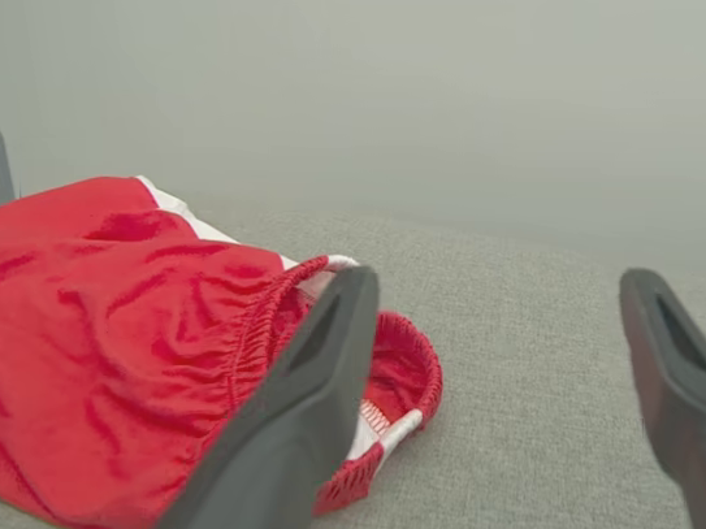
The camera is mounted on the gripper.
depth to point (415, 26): 26.7 in
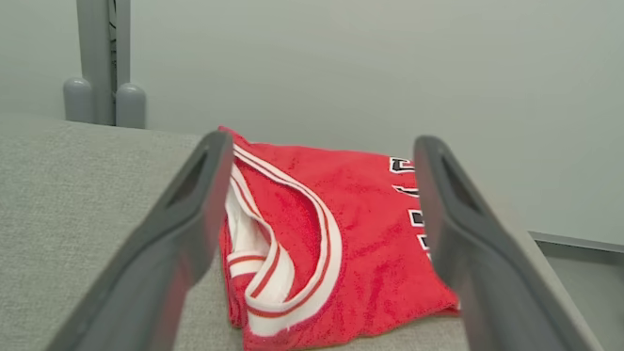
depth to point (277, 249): 10.4 in
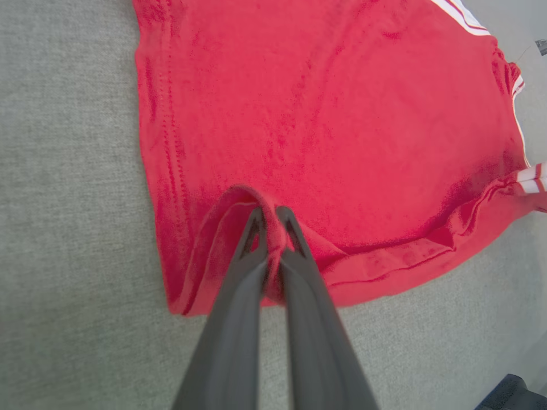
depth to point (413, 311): 8.1 in
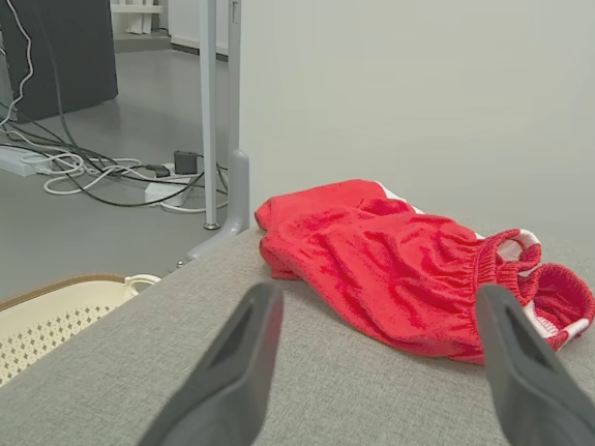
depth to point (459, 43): 30.0 in
